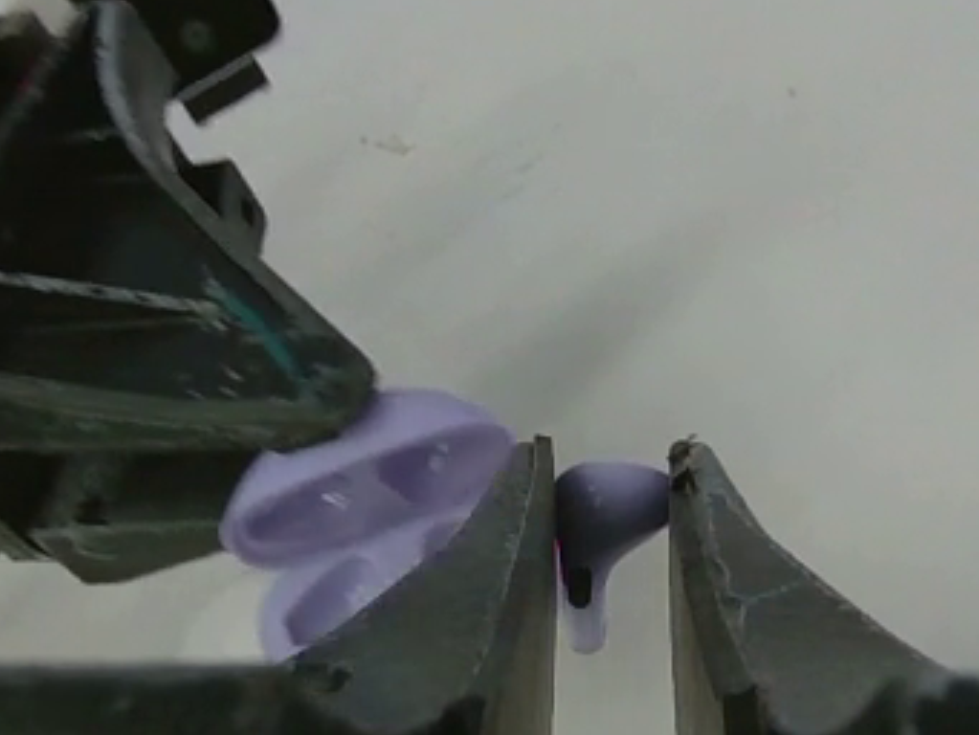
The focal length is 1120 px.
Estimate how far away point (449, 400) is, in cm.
17.4
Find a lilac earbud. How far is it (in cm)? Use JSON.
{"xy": [610, 503], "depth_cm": 14.1}
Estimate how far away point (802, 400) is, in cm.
37.0
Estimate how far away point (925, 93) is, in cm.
43.9
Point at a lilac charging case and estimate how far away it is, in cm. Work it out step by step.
Location: (348, 512)
Endpoints: (263, 567), (479, 410)
Span in the image = sqrt((479 - 263)^2 + (567 - 410)^2) = 267 px
Actual span ≈ 4.2 cm
Distance from the camera = focal length * actual span / span in the image = 1120 * 4.2 / 267 = 17.6 cm
